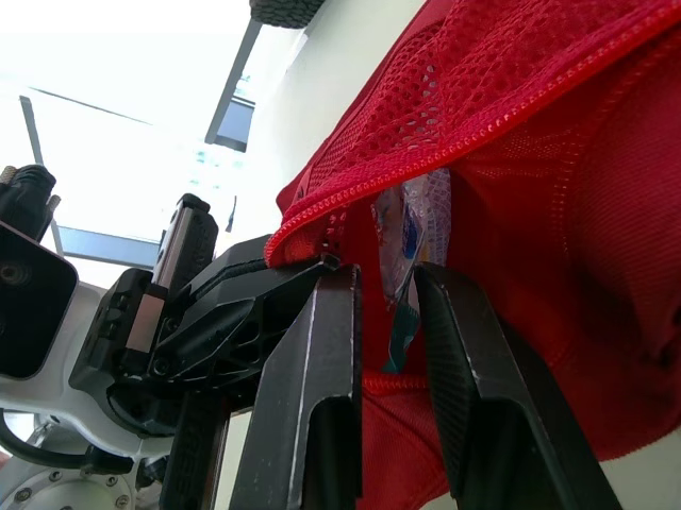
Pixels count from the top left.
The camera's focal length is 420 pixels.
Question: How far is the spot at pixel (158, 458) from me, looking through this camera? A rough figure will do.
Answer: 15 centimetres.

Question: How far from the camera would you say the spot at pixel (675, 412) is? A rough figure will do.
Answer: 7 centimetres.

Question: What's the z-distance of the spot at pixel (277, 266) from the camera? A rough figure will do.
Answer: 10 centimetres.

